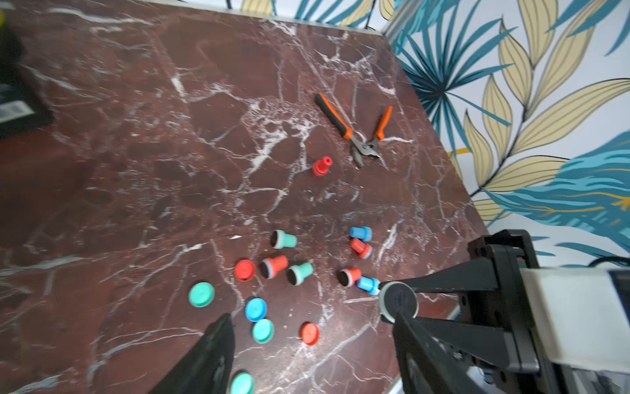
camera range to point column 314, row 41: 54.9cm.
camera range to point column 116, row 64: 32.2cm.
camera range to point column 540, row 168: 55.4cm.
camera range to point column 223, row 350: 8.2cm.
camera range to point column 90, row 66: 30.6cm.
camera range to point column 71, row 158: 26.5cm.
